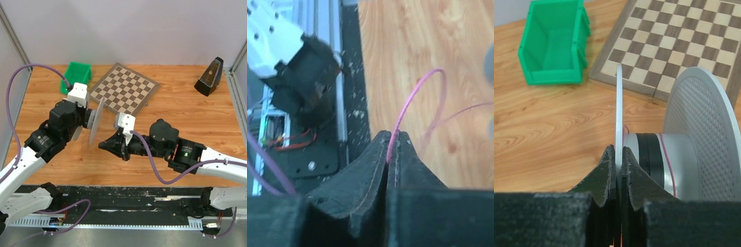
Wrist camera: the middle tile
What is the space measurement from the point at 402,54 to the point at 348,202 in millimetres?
512

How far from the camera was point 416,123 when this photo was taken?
49.3cm

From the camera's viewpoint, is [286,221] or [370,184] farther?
[370,184]

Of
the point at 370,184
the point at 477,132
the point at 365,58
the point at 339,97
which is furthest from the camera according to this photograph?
the point at 365,58

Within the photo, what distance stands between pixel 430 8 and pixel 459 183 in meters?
0.348

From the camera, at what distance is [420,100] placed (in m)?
0.512

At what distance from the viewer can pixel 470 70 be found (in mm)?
528

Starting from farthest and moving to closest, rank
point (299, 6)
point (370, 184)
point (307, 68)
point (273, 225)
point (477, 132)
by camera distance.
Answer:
1. point (299, 6)
2. point (477, 132)
3. point (307, 68)
4. point (370, 184)
5. point (273, 225)

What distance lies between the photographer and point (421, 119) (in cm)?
49.6

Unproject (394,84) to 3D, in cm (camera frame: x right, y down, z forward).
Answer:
(4.0, -6.5, 53.2)

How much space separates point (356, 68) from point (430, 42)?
14.0cm

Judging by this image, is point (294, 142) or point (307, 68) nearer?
point (307, 68)

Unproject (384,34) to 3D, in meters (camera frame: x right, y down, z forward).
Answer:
(0.027, -0.164, 0.590)

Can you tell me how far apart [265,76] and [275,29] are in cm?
5.6

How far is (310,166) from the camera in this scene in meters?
0.468

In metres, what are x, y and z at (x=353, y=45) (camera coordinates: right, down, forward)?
(-0.031, -0.146, 0.607)

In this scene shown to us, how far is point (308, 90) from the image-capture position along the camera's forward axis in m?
0.391

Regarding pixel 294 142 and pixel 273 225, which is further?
pixel 294 142

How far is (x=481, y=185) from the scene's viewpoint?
43.3 centimetres

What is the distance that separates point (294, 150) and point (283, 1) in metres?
0.343

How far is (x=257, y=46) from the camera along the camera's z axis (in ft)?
1.166

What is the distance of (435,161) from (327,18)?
35.3 centimetres

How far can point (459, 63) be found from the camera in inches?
21.24
